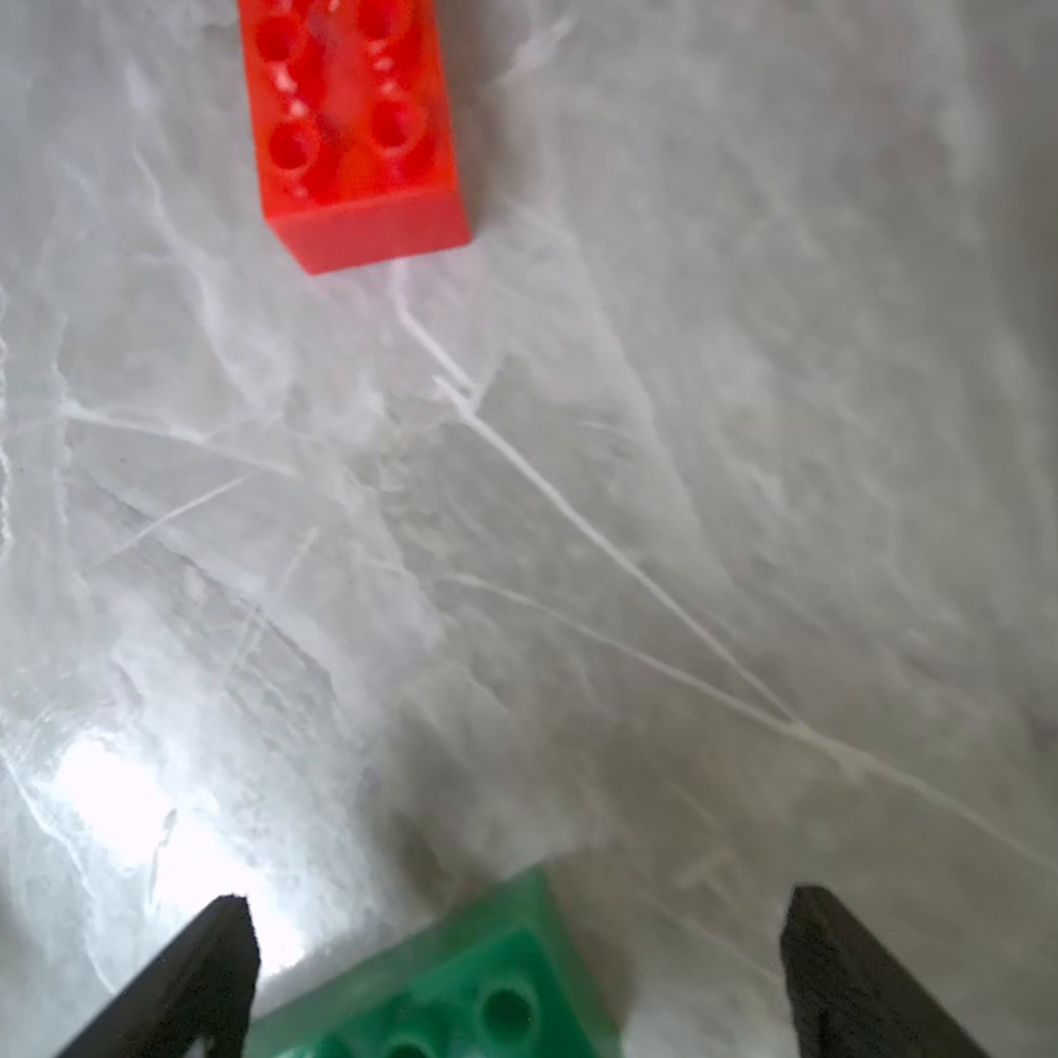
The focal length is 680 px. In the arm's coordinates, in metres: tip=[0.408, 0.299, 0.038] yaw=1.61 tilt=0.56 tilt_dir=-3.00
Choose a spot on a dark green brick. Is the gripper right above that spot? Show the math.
Dark green brick: pixel (430, 1046)
Going straight down, the gripper lands at: (511, 904)
Error right in the image ≈ -0.012 m
Error up in the image ≈ -0.018 m
Image right, in the arm's axes = (cos(yaw), sin(yaw)) = (cos(1.61), sin(1.61)) = (-0.039, 0.999)
Image up, in the arm's axes = (-sin(yaw), cos(yaw)) = (-0.999, -0.039)
Move = error right * image right + error up * image up = -0.012 * (-0.039, 0.999) + (-0.018) * (-0.999, -0.039) = (0.018, -0.011) m
New position = tip + move = (0.408, 0.299) + (0.018, -0.011) = (0.426, 0.288) m
Length of the move = sqrt(0.018^2 + (-0.011)^2) = 0.021 m
Lined up (within 0.02 m)? 0.021 >= 0.02, so no
